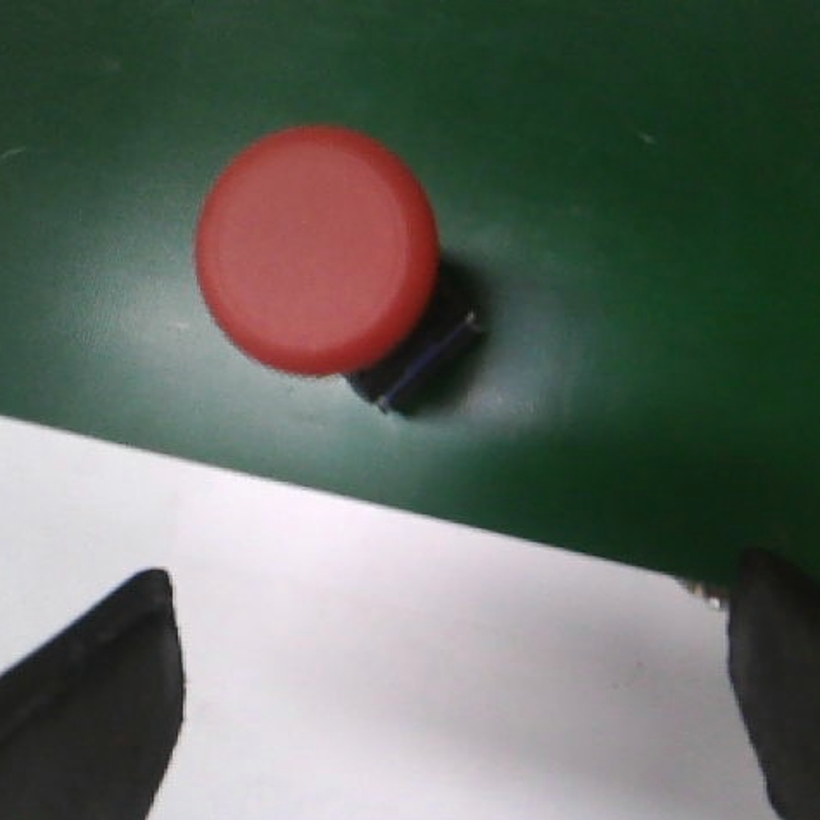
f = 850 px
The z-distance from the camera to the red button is 4 inches.
